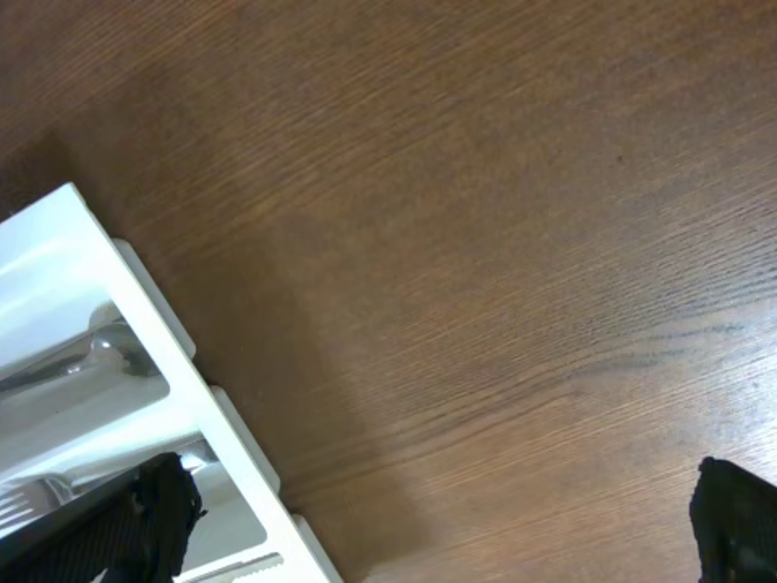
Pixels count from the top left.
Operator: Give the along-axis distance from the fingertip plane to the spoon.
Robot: 0.223 m
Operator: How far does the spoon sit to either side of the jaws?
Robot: left 0.220 m
